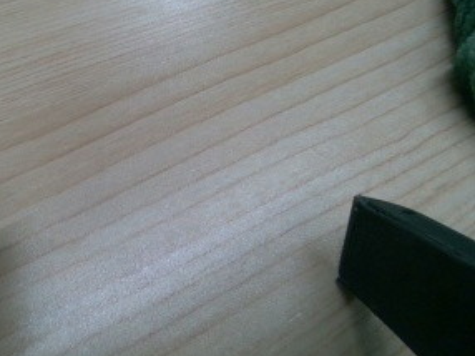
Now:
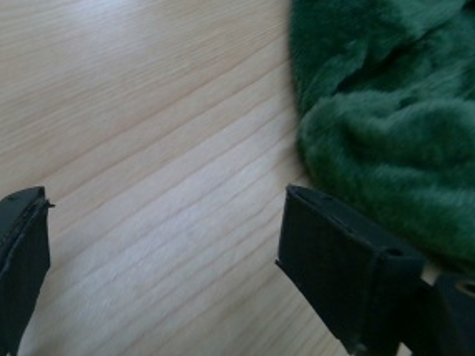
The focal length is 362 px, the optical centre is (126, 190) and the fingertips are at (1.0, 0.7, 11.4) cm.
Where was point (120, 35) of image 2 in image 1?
out of view
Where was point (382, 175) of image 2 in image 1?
out of view
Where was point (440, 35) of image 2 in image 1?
out of view
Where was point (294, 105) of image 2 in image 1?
[448, 34]
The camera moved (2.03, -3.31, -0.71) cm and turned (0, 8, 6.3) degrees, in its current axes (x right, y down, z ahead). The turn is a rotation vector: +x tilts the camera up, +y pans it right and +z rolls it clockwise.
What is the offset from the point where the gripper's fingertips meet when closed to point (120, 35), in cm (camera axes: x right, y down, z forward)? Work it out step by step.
Same point in image 1: out of view, so can't triangulate
Depth by eye ~ 16.8 cm
Right of the camera = (x - centre x) * depth / focal length = (120 - 126) * 16.8 / 362 = -0.3 cm
Down from the camera = (y - centre y) * depth / focal length = (35 - 190) * 16.8 / 362 = -7.2 cm
Offset = (right, down, depth) - fingertips = (-0.3, -7.2, 16.8) - (1.0, 0.7, 11.4) = (-1.3, -7.9, 5.4) cm
If I closed now, would that point be between the fingertips? no
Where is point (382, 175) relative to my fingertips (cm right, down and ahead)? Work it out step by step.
Same point in image 1: out of view, so can't triangulate
Depth by eye ~ 12.2 cm
Right of the camera = (x - centre x) * depth / focal length = (382 - 126) * 12.2 / 362 = 8.6 cm
Down from the camera = (y - centre y) * depth / focal length = (175 - 190) * 12.2 / 362 = -0.5 cm
Offset = (right, down, depth) - fingertips = (8.6, -0.5, 12.2) - (1.0, 0.7, 11.4) = (7.6, -1.2, 0.8) cm
If I closed now, would that point be between the fingertips? no
